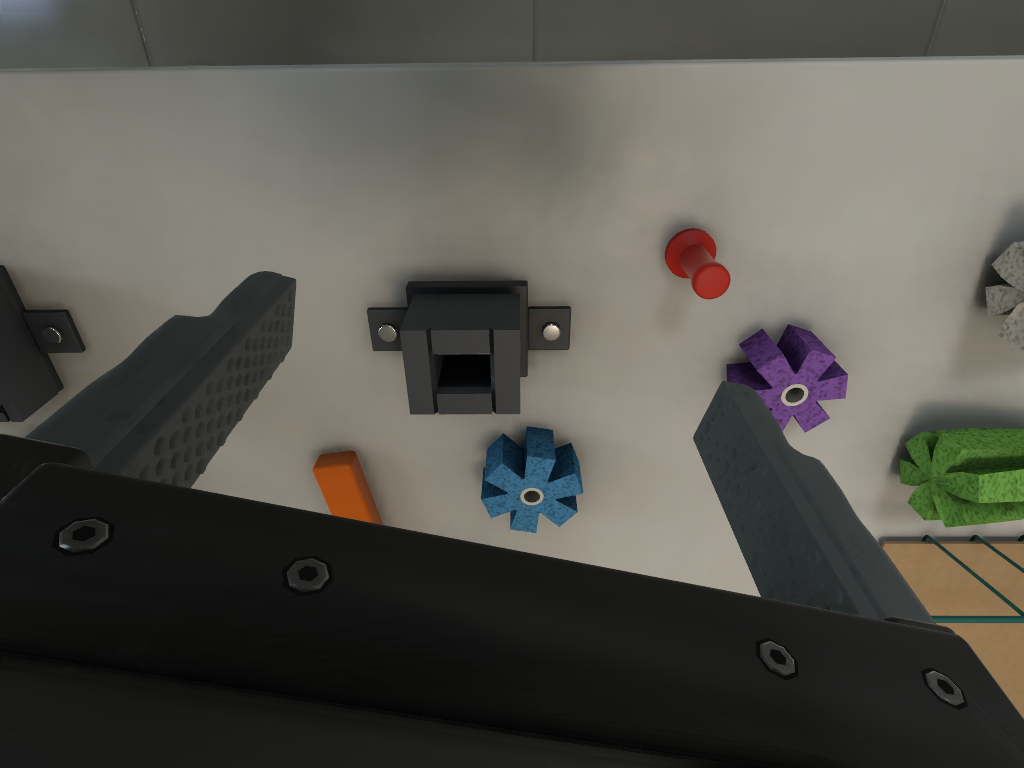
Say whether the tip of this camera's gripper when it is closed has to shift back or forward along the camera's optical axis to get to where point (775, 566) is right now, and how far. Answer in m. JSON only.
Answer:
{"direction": "back", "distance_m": 0.037}

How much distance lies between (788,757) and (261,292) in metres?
0.12

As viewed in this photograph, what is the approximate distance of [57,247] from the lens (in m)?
0.28

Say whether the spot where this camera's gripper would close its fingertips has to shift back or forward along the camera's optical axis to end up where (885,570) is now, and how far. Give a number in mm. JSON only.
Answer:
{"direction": "back", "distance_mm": 51}

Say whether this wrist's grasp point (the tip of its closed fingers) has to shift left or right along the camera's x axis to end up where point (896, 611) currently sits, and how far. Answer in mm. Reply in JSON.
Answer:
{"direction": "right", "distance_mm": 62}

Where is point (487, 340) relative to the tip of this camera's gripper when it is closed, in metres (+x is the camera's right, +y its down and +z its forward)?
(-0.010, -0.014, 0.101)

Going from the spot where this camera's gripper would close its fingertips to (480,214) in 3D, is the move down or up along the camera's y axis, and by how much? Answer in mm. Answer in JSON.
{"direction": "up", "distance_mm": 74}

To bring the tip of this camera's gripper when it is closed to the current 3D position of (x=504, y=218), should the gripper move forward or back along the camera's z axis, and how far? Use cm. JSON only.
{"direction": "forward", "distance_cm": 12.1}

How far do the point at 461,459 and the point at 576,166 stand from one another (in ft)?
0.59

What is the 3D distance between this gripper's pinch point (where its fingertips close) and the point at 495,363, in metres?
0.11

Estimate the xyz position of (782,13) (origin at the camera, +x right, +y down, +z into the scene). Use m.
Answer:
(0.404, -0.554, 0.868)

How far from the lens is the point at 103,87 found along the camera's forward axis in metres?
0.25

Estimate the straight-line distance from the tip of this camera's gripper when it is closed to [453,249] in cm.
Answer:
14.5

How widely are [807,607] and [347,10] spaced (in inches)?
40.67

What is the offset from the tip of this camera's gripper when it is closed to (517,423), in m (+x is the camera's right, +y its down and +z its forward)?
(0.004, 0.028, 0.183)

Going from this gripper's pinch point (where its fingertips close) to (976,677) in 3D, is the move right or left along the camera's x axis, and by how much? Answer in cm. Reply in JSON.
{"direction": "right", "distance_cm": 5.5}

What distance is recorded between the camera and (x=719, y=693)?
58mm

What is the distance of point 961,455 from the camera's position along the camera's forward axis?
0.30 meters

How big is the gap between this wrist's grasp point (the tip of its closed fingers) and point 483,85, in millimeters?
152

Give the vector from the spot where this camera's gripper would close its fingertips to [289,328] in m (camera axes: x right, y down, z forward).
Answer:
(-0.054, -0.008, -0.011)
